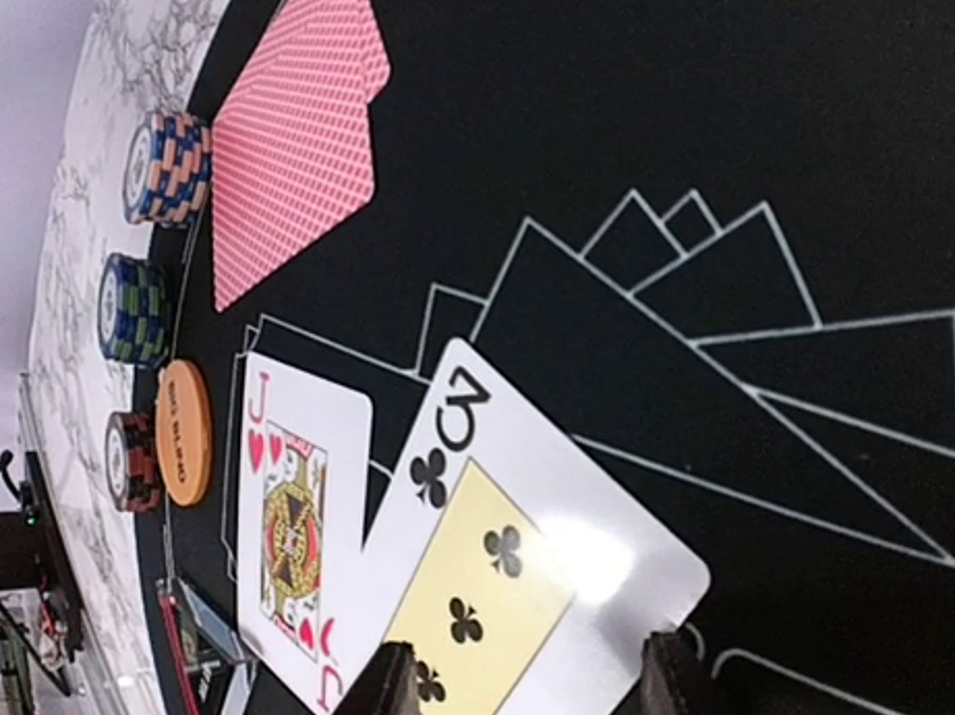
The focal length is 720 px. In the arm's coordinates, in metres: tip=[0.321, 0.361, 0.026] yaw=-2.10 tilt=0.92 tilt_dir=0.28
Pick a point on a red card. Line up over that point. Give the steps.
Red card: at (295, 168)
Where the gripper would land: (588, 649)
Offset right in the image ~ -0.091 m
Offset up in the image ~ 0.098 m
Image right, in the arm's axes = (cos(yaw), sin(yaw)) = (cos(-2.10), sin(-2.10)) = (-0.505, -0.863)
Image up, in the arm's axes = (-sin(yaw), cos(yaw)) = (0.863, -0.505)
Move = offset right * image right + offset up * image up = -0.091 * (-0.505, -0.863) + 0.098 * (0.863, -0.505) = (0.131, 0.029) m
Goal = tip + move = (0.321, 0.361) + (0.131, 0.029) = (0.452, 0.390) m
Distance to move = sqrt(0.131**2 + 0.029**2) = 0.134 m
Already lined up (within 0.02 m)? 0.134 >= 0.02, so no
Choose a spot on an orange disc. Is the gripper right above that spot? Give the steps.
Orange disc: at (183, 427)
Where the gripper would land: (588, 649)
Offset right in the image ~ -0.163 m
Offset up in the image ~ 0.029 m
Image right, in the arm's axes = (cos(yaw), sin(yaw)) = (cos(-2.10), sin(-2.10)) = (-0.505, -0.863)
Image up, in the arm's axes = (-sin(yaw), cos(yaw)) = (0.863, -0.505)
Move = offset right * image right + offset up * image up = -0.163 * (-0.505, -0.863) + 0.029 * (0.863, -0.505) = (0.107, 0.126) m
Goal = tip + move = (0.321, 0.361) + (0.107, 0.126) = (0.428, 0.487) m
Distance to move = sqrt(0.107**2 + 0.126**2) = 0.165 m
Lined up (within 0.02 m)? 0.165 >= 0.02, so no
